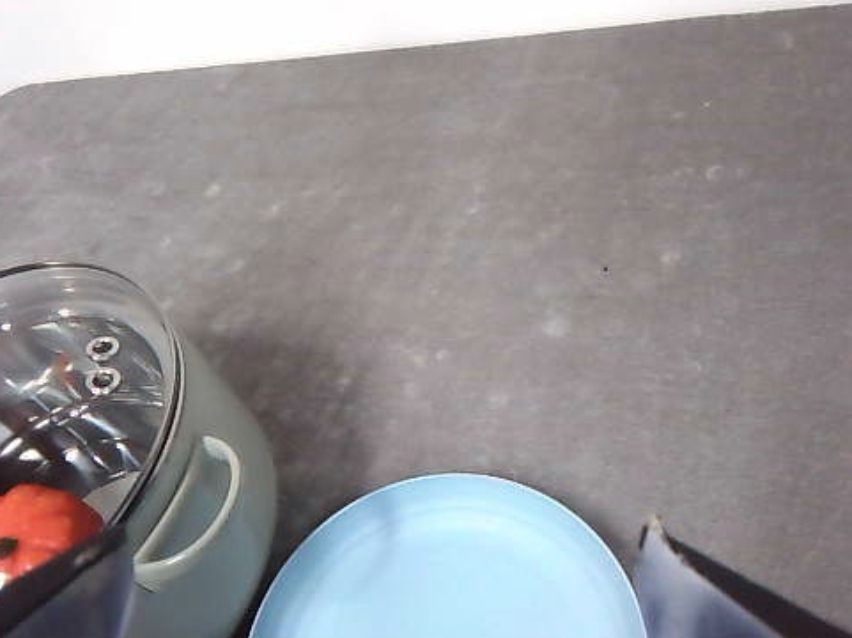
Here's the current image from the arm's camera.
- distance from fingertips to the orange-red pumpkin: 32.4 centimeters.
